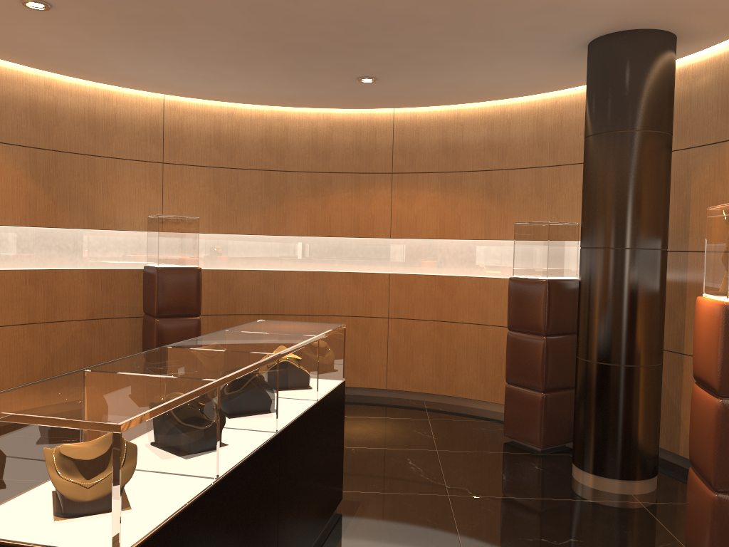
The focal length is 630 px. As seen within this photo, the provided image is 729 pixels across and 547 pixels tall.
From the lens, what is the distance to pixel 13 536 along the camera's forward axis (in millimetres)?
1815

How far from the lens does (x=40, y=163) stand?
6.01 m

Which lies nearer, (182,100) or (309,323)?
(309,323)

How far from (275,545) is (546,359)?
321cm

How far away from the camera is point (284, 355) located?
3.01 metres

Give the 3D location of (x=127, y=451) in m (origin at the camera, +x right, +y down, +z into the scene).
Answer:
(-0.66, 0.50, 1.76)

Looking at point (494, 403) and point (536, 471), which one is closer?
point (536, 471)

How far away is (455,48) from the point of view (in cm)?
494

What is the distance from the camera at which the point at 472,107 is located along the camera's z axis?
687cm

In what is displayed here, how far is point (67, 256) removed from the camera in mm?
6260

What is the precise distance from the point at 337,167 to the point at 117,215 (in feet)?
8.07

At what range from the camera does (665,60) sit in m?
4.46

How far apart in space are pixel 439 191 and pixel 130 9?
378 centimetres

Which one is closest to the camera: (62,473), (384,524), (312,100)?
(62,473)

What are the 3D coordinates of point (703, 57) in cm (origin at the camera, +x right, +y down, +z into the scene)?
(267, -170, 497)

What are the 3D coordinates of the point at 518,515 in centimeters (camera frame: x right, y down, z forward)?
(101, 159, 414)

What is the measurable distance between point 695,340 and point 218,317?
506 cm

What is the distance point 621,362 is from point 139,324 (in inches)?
189

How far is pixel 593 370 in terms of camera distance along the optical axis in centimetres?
465

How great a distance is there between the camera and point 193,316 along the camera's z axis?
20.5 feet

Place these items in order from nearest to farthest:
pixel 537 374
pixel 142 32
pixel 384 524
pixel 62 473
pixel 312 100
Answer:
pixel 62 473 → pixel 384 524 → pixel 142 32 → pixel 537 374 → pixel 312 100

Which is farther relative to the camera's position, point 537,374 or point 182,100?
point 182,100

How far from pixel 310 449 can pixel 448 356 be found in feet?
12.5
